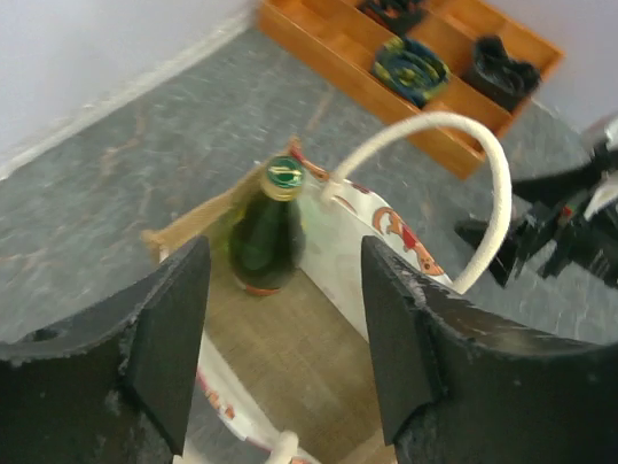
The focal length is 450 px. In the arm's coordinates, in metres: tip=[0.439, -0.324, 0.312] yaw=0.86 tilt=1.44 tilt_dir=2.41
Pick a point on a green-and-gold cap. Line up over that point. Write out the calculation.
Green-and-gold cap: at (281, 179)
Where the gripper would land: (245, 382)
Offset right in the picture ≈ 0.011 m
Offset up in the picture ≈ 0.093 m
Picture right, in the arm's axes = (cos(yaw), sin(yaw)) = (cos(0.86), sin(0.86)) = (0.652, 0.758)
Picture up, in the arm's axes = (-sin(yaw), cos(yaw)) = (-0.758, 0.652)
Move = offset right × picture right + offset up × picture up = 0.011 × (0.652, 0.758) + 0.093 × (-0.758, 0.652) = (-0.063, 0.069) m
Goal = tip + move = (0.439, -0.324) + (-0.063, 0.069) = (0.376, -0.255) m
Length of the move = √((-0.063)² + 0.069²) = 0.093 m
Already lined up (within 0.02 m)? 0.093 ≥ 0.02, so no
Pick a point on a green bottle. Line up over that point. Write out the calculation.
Green bottle: at (266, 239)
Where the gripper would land: (245, 382)
Offset right in the picture ≈ 0.008 m
Offset up in the picture ≈ 0.082 m
Picture right, in the arm's axes = (cos(yaw), sin(yaw)) = (cos(0.86), sin(0.86)) = (0.652, 0.758)
Picture up, in the arm's axes = (-sin(yaw), cos(yaw)) = (-0.758, 0.652)
Move = offset right × picture right + offset up × picture up = 0.008 × (0.652, 0.758) + 0.082 × (-0.758, 0.652) = (-0.057, 0.060) m
Goal = tip + move = (0.439, -0.324) + (-0.057, 0.060) = (0.382, -0.264) m
Length of the move = √((-0.057)² + 0.060²) = 0.083 m
Already lined up (within 0.02 m)? 0.083 ≥ 0.02, so no
